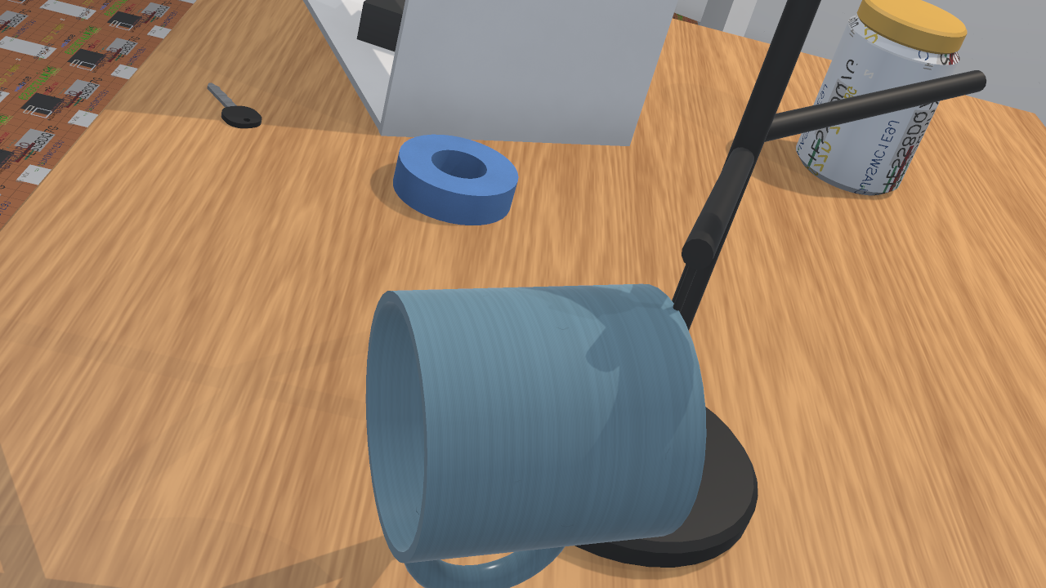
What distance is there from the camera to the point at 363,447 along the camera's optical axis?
1.556 ft

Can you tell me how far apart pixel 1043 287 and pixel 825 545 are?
0.36 meters

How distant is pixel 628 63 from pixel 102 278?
363mm

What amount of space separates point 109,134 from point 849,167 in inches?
18.67

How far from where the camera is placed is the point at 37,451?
0.43 m

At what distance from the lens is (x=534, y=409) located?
0.30m

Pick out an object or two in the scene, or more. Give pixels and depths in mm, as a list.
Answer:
- mug (529,425): 301 mm

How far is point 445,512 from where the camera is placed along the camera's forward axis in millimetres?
300

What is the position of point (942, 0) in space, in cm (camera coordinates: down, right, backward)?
(-88.5, 126.4, -353.6)

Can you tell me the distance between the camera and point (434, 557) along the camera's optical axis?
31.6 cm

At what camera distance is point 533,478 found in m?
0.30

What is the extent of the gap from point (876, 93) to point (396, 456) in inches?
9.16

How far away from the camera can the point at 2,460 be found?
42.2 cm

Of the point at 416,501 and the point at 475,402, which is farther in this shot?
the point at 416,501

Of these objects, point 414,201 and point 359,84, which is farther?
point 359,84

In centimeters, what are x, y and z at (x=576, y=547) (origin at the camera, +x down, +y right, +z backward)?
(9.9, 2.1, -45.8)

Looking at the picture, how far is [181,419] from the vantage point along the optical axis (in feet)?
1.52

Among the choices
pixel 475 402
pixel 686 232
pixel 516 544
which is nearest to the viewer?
pixel 475 402
